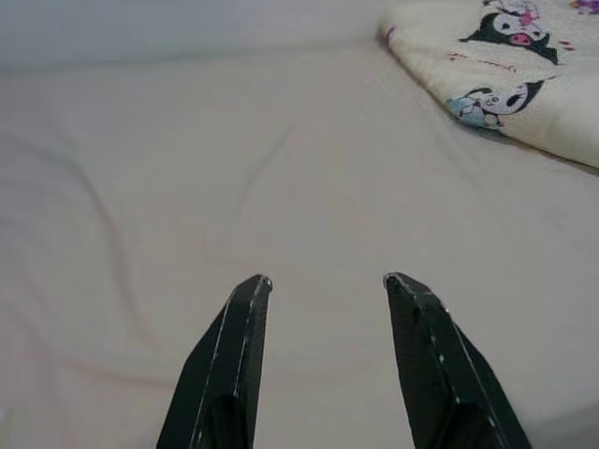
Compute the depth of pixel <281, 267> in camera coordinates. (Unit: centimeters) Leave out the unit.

50.7

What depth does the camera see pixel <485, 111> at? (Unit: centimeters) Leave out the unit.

67.0

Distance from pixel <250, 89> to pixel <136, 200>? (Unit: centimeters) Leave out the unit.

36.4

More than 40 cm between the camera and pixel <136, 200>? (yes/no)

yes

